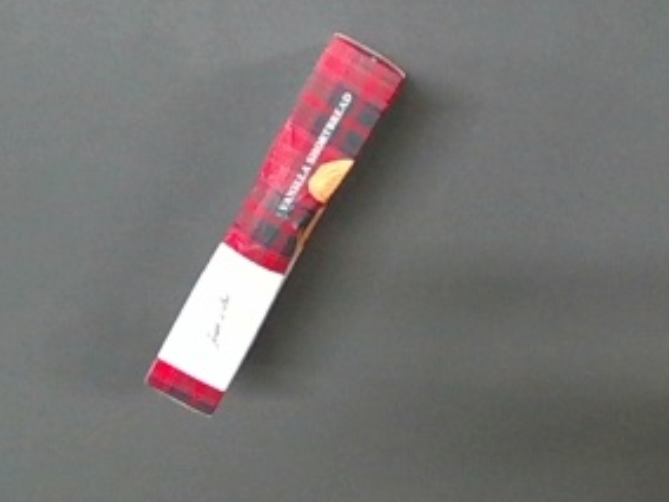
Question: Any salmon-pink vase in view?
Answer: Nope

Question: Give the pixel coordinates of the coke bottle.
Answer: I can't tell, because I don't see any coke bottle.

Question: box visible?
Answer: Yep

